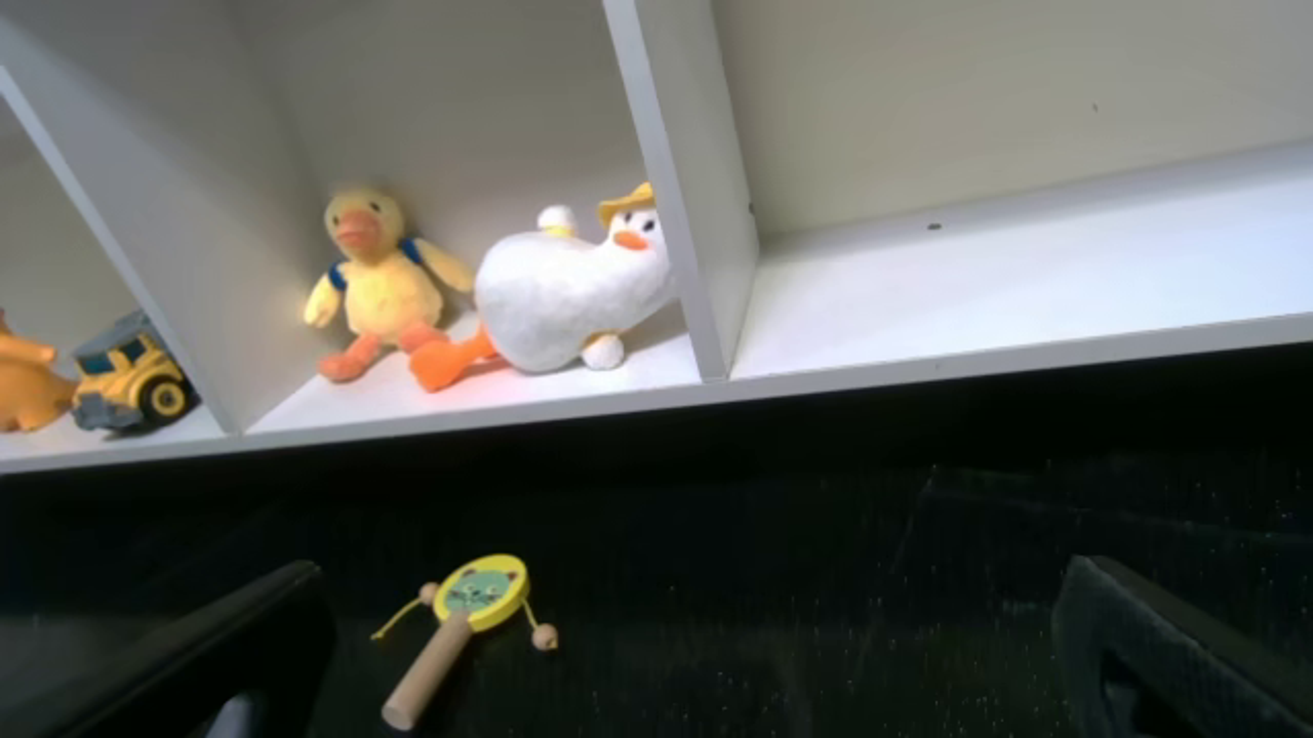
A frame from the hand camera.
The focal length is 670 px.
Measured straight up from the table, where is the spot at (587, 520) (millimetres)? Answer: 0 mm
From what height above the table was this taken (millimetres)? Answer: 243 mm
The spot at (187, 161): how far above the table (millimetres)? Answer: 248 mm
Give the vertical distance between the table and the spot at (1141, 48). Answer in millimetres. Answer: 157 mm
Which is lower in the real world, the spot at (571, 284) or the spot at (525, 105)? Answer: The spot at (571, 284)
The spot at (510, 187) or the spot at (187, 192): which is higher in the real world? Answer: The spot at (187, 192)
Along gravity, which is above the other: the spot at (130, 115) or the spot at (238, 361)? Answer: The spot at (130, 115)
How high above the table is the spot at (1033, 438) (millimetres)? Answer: 0 mm
